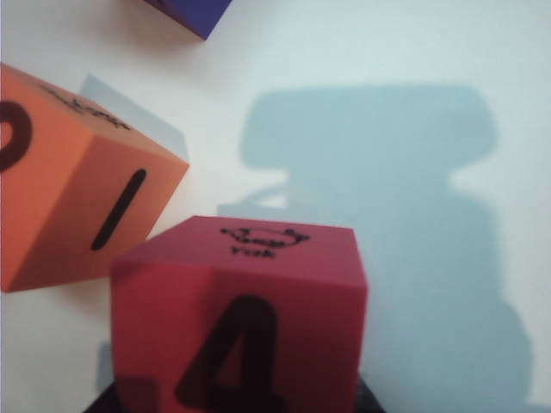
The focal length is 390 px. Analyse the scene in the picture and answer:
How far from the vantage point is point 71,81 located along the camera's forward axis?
6.65 inches

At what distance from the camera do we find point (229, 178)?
148 mm

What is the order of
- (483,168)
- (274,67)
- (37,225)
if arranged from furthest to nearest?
(274,67) → (483,168) → (37,225)

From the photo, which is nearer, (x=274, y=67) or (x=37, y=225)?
(x=37, y=225)

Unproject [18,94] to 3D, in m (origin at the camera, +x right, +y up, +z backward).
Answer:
(-0.073, 0.031, -0.110)

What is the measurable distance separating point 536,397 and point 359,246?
0.069m

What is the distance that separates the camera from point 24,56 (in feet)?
0.579

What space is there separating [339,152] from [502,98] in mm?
54

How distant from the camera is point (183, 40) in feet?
0.512

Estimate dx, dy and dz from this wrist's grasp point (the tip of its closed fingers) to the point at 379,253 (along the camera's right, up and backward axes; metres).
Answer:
(0.042, 0.021, -0.037)

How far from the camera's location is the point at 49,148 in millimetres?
106

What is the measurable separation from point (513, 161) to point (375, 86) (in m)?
0.050

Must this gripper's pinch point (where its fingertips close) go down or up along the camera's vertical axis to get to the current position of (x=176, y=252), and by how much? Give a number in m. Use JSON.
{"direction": "up", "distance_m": 0.027}

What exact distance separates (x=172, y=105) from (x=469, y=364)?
0.459 feet

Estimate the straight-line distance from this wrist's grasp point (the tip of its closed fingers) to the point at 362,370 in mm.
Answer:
54

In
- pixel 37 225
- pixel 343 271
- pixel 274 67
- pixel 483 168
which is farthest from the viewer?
pixel 274 67

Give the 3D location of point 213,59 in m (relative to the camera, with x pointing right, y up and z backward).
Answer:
(-0.026, 0.056, -0.152)

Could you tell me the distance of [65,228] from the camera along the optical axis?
0.113 meters

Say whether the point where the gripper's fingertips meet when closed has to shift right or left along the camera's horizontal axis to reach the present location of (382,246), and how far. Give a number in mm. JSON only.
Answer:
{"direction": "right", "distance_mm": 43}

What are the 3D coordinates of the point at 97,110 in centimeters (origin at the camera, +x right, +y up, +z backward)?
(-6.8, 3.5, -14.6)

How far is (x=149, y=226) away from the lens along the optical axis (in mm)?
151

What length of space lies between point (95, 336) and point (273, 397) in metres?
0.111

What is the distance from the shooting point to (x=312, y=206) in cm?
13.9

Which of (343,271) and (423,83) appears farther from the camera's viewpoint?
(423,83)

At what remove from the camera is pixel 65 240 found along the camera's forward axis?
0.115 m

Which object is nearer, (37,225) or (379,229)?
(37,225)

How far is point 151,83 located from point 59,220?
0.241 ft
